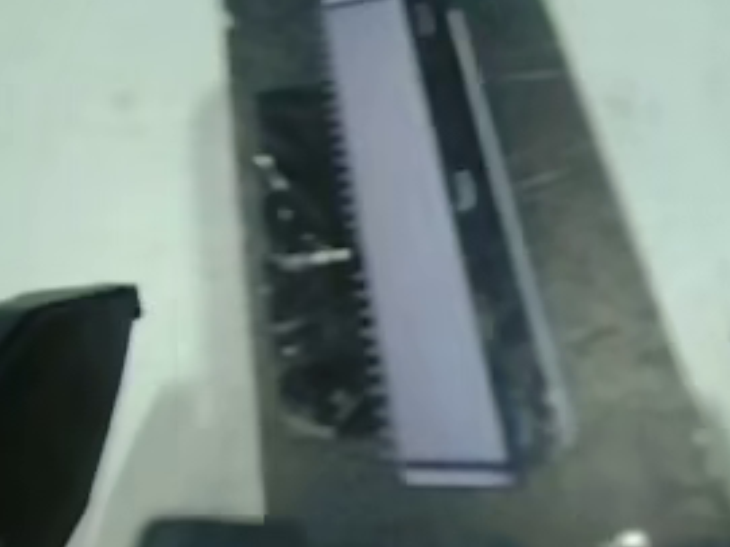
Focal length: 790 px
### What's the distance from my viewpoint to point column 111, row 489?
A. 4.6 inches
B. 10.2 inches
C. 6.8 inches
A.

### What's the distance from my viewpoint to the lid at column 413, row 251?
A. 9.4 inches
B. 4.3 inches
B.

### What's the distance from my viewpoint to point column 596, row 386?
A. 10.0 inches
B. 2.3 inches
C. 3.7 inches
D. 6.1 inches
C.

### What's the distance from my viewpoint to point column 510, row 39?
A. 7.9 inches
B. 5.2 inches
B.

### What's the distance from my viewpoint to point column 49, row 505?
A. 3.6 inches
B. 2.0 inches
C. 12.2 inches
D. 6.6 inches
A.

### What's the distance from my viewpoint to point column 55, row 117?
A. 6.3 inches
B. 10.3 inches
A.

